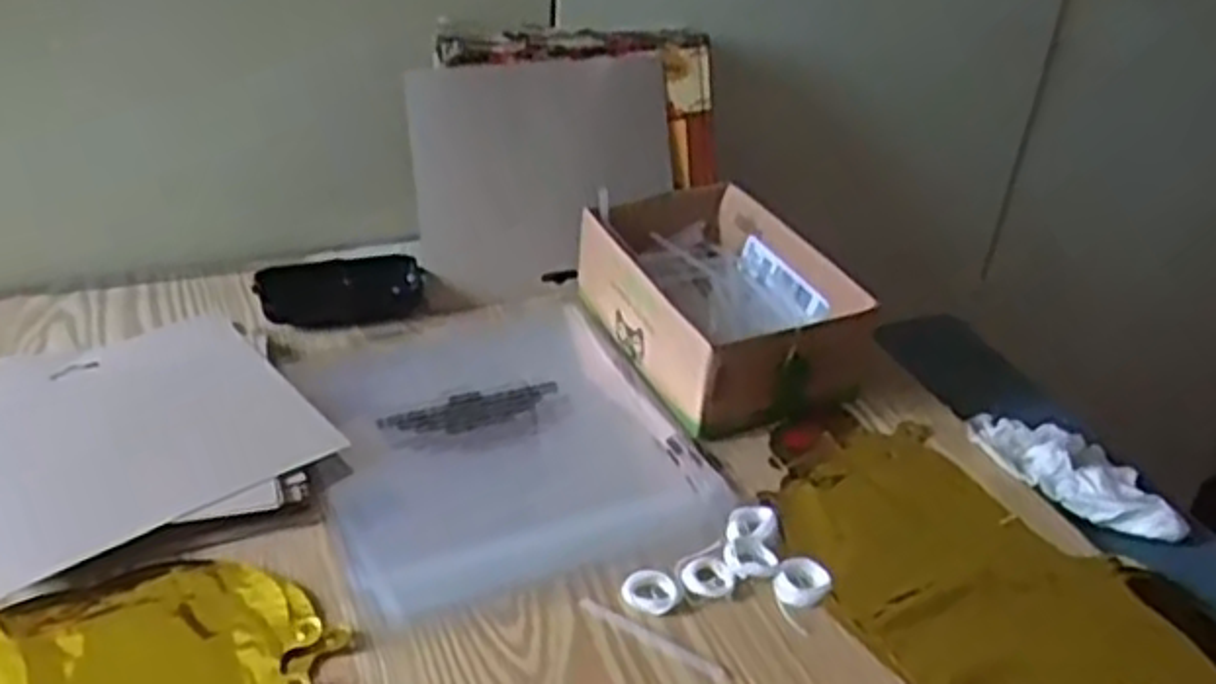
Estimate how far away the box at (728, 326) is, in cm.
74.0
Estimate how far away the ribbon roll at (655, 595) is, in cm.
55.6
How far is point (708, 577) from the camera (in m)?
0.565
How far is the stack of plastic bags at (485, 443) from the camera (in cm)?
67.0
